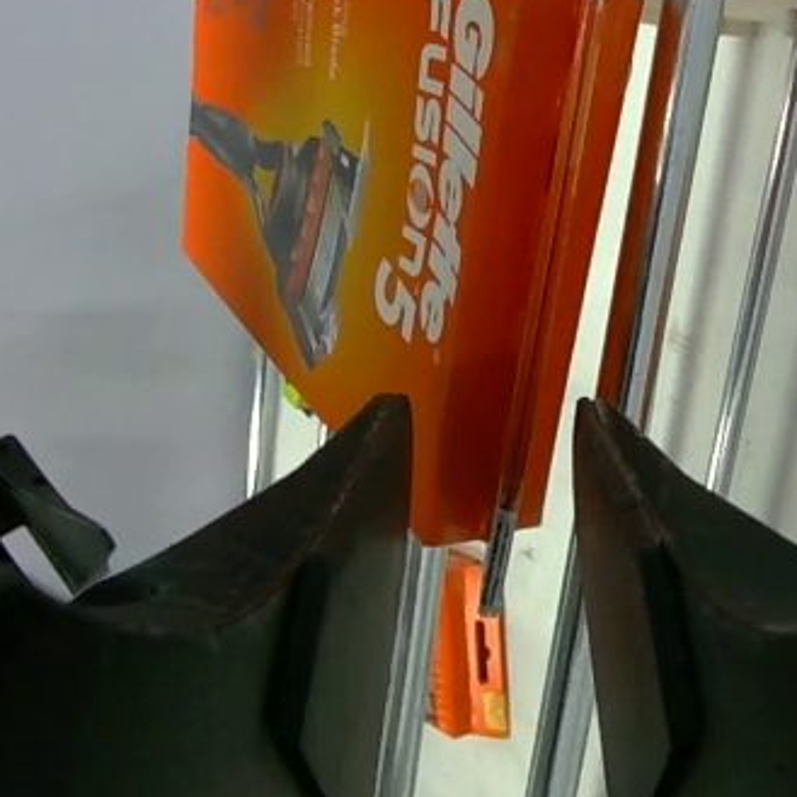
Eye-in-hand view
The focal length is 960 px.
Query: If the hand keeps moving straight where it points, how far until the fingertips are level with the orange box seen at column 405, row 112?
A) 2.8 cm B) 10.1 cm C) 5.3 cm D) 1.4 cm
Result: C
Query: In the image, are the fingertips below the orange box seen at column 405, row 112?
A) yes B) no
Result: A
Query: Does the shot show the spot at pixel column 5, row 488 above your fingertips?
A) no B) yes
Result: A
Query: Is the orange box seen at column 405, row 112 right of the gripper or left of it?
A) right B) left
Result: B
